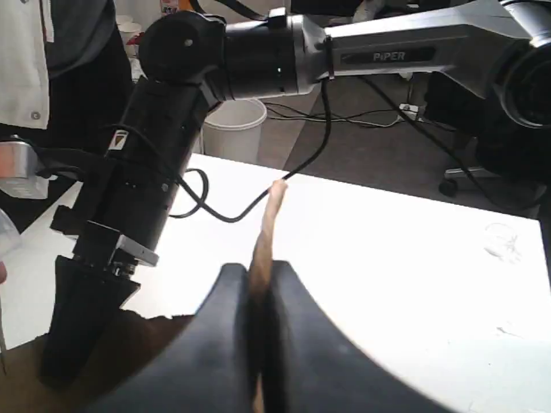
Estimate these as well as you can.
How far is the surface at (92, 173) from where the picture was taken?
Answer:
around 33.6 cm
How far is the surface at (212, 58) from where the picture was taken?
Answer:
around 35.8 cm
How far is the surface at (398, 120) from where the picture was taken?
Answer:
around 278.0 cm
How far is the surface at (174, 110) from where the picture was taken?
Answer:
around 36.0 cm
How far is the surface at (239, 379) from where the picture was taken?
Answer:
around 7.1 cm
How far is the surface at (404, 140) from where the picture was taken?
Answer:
around 262.1 cm
